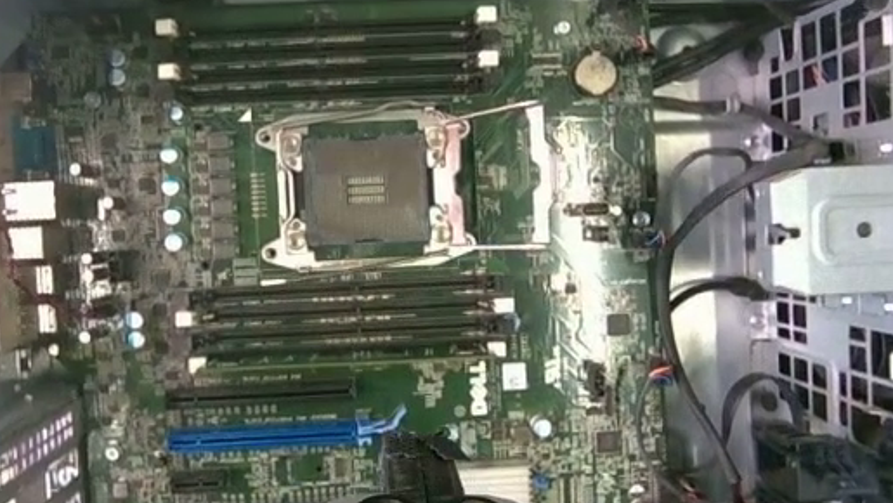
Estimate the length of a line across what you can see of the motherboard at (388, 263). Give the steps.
Actual span ≈ 28.8 cm
Opposite edges: (41, 292), (657, 242)
Span in the image = sqrt((657 - 41)^2 + (292 - 242)^2) = 618 px
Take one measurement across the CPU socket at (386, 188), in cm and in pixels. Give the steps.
Actual span ≈ 8.5 cm
Opposite edges: (278, 193), (455, 185)
Span in the image = sqrt((455 - 278)^2 + (193 - 185)^2) = 177 px
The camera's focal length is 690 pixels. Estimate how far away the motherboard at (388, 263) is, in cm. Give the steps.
Depth = focal length * actual span / span in the image = 690 * 28.8 / 618 = 32.2 cm
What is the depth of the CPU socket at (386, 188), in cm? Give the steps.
Depth = focal length * actual span / span in the image = 690 * 8.5 / 177 = 33.1 cm
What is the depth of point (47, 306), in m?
0.31
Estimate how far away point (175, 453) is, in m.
0.33
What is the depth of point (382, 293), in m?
0.33
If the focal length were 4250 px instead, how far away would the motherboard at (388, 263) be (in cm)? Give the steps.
Depth = focal length * actual span / span in the image = 4250 * 28.8 / 618 = 198.1 cm
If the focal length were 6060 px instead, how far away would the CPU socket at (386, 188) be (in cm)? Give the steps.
Depth = focal length * actual span / span in the image = 6060 * 8.5 / 177 = 291.0 cm
